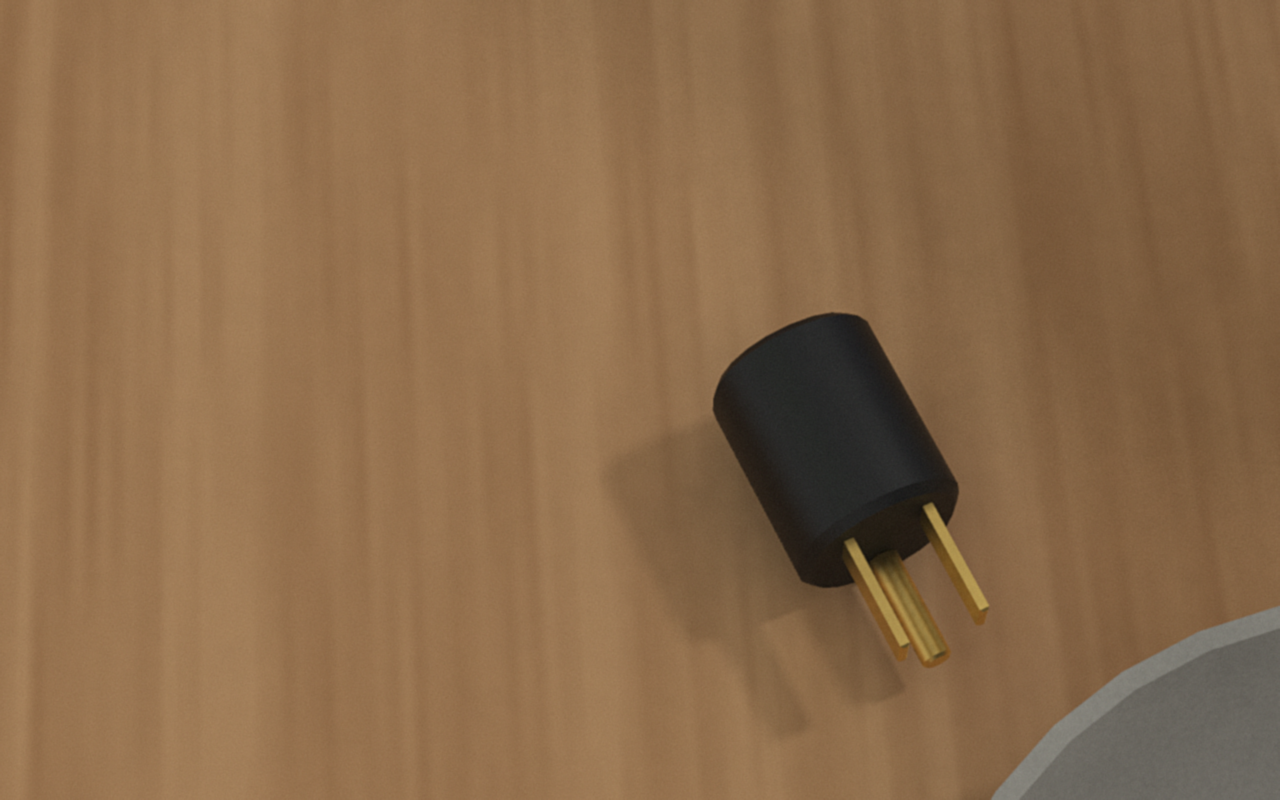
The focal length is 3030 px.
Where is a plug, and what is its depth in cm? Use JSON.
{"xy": [846, 471], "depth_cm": 43.4}
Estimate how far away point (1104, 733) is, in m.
0.41
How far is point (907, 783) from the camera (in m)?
0.45
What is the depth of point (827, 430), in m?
0.44
